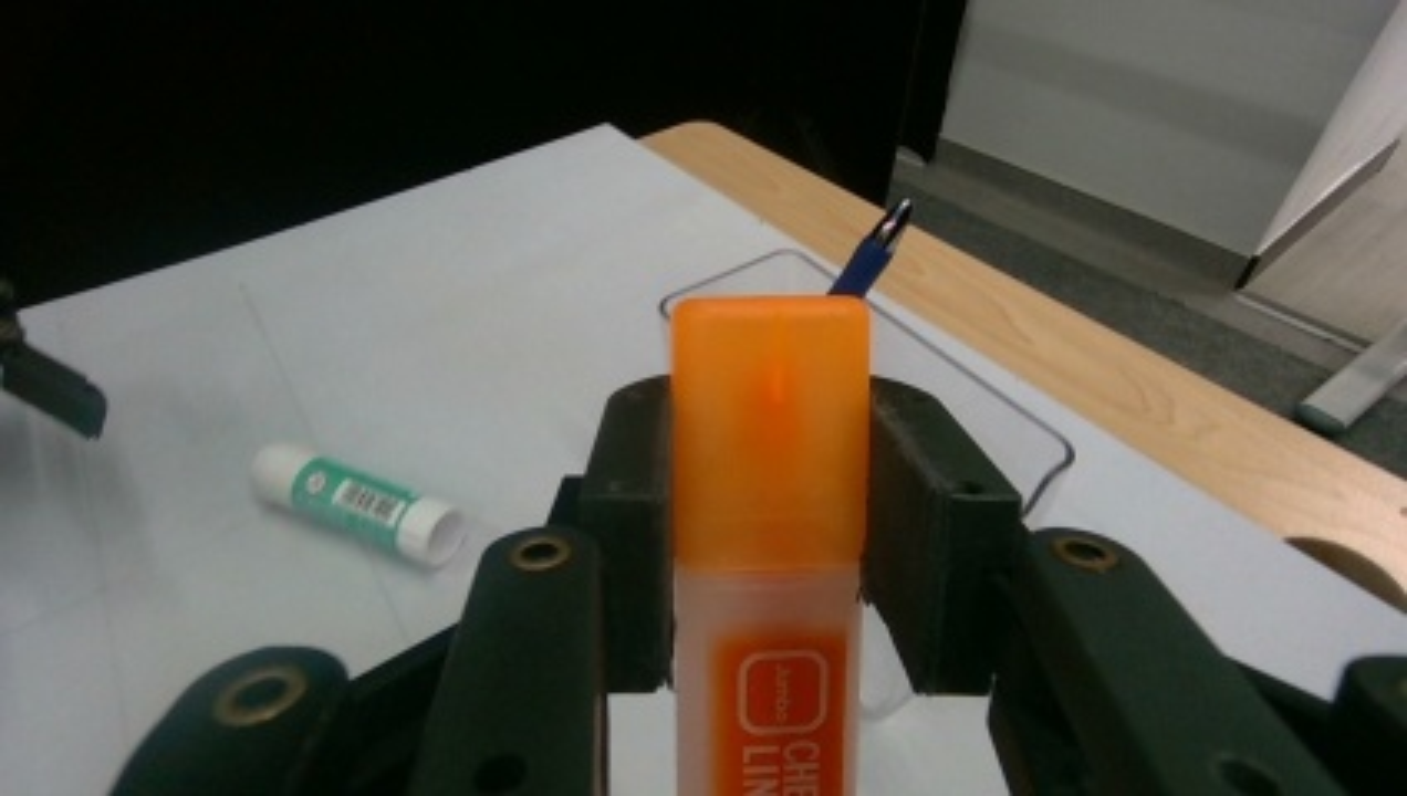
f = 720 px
Prompt: In a 1x2 grid whose cells are indexed by decreasing x, which cell contains the glue stick at (x=323, y=489), column 0 or column 1?
Response: column 1

Prompt: Viewing this image upside down (turned, not mirrored), which side of the orange highlighter at (x=768, y=383) is the glue stick at (x=323, y=489) on, left or right?
Response: right

Prompt: In a depth map coloured red for near and blue for far, would the blue pen at (x=871, y=257) be bluer than the orange highlighter at (x=768, y=383)?
Response: yes

